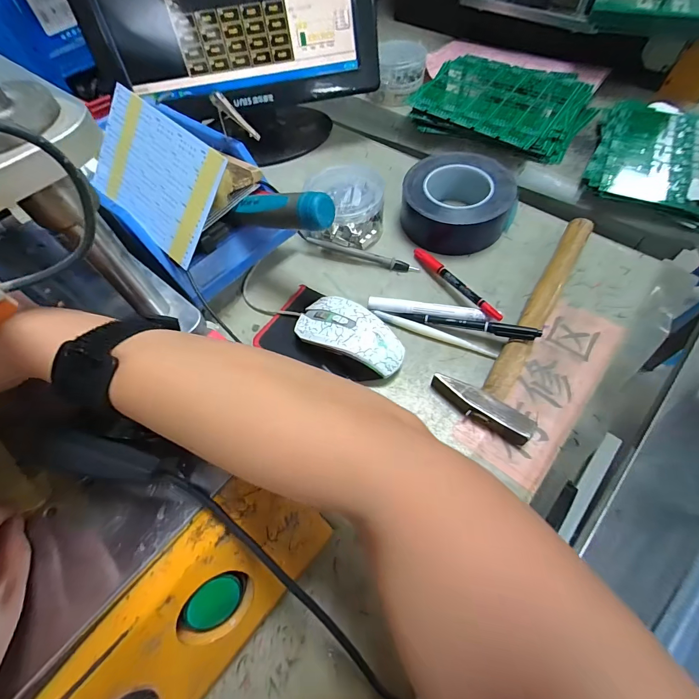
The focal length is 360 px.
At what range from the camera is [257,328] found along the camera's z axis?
1.345ft

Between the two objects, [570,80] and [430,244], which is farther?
[570,80]

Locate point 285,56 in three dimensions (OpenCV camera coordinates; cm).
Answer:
(-8.5, -39.1, 48.5)

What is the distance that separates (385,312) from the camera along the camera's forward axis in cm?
40.1

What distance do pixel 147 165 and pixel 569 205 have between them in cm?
53.6

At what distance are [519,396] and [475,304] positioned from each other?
0.347 feet

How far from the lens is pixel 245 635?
0.850ft

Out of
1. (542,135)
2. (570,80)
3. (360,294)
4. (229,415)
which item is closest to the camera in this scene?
(229,415)

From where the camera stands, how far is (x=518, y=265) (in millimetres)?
440

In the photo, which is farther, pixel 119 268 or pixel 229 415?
pixel 119 268

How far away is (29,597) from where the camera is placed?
0.218 m

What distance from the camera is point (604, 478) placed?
440 millimetres

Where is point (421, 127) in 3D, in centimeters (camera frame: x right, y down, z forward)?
(11.8, -36.2, 59.2)

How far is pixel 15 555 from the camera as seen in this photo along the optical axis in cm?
21.1

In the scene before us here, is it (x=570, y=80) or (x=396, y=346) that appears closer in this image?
(x=396, y=346)

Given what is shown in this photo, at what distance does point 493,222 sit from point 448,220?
0.062 metres

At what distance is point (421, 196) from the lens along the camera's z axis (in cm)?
43.7

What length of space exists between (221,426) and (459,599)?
127 millimetres

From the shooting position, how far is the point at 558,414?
341 mm

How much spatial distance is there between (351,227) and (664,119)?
1.673 ft

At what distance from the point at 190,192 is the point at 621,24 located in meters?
0.683

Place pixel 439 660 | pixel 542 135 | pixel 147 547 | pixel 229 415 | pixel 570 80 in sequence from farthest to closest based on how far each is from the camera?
pixel 570 80
pixel 542 135
pixel 147 547
pixel 229 415
pixel 439 660

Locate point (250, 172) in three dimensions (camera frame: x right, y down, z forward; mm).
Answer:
(-104, -185, 381)
